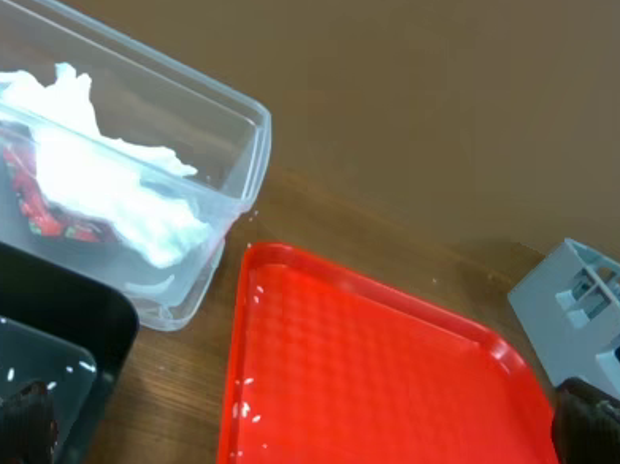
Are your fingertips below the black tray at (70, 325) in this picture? yes
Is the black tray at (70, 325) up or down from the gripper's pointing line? down
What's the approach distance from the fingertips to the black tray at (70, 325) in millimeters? 157
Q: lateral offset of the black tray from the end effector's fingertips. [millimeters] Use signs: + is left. 130
